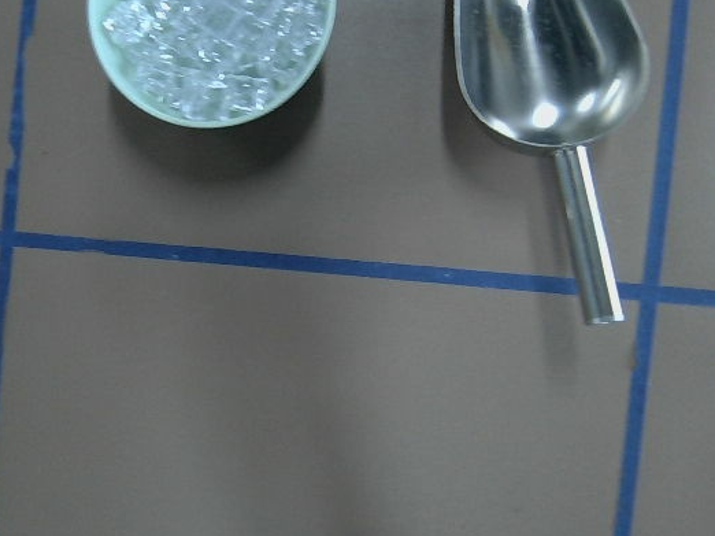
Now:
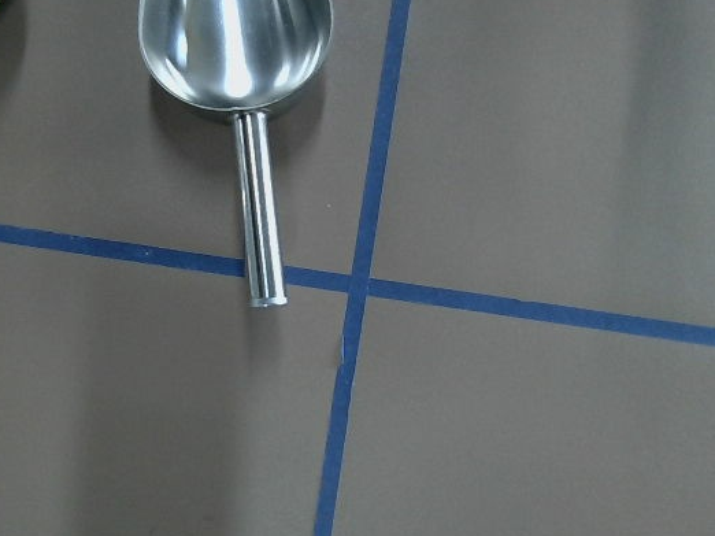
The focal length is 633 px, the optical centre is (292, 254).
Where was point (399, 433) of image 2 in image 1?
[694, 427]
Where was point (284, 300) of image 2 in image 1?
[622, 317]
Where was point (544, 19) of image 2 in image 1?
out of view
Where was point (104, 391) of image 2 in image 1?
[416, 401]
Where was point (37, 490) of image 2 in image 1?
[361, 490]
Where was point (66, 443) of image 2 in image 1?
[384, 448]
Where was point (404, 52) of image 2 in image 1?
[683, 72]
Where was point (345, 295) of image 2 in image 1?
[637, 303]
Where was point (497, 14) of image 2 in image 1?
out of view
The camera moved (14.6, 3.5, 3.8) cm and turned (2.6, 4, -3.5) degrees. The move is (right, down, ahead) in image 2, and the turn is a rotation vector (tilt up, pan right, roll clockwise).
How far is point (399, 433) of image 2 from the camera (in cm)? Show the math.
Match in image 1: (694, 427)
Lens distortion: small
Without the rotation = (694, 427) rotated by (-2.6, -4, 3.5) degrees = (628, 473)
Shift in x = 628 - 399 = 229 px
Pixels from centre = 628 - 292 = 336 px
Depth = (focal length * move right - pixels from centre * move ahead) / shift = (633 * 14.6 - 336 * 3.8) / 229 = (9241.8 - 1276.8) / 229 = 7965 / 229 = 34.8 cm
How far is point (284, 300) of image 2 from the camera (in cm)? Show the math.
Match in image 1: (622, 317)
Lens distortion: small
Without the rotation = (622, 317) rotated by (-2.6, -4, 3.5) degrees = (564, 362)
Shift in x = 564 - 284 = 280 px
Pixels from centre = 564 - 292 = 272 px
Depth = (focal length * move right - pixels from centre * move ahead) / shift = (633 * 14.6 - 272 * 3.8) / 280 = (9241.8 - 1033.6) / 280 = 8208.2 / 280 = 29.3 cm
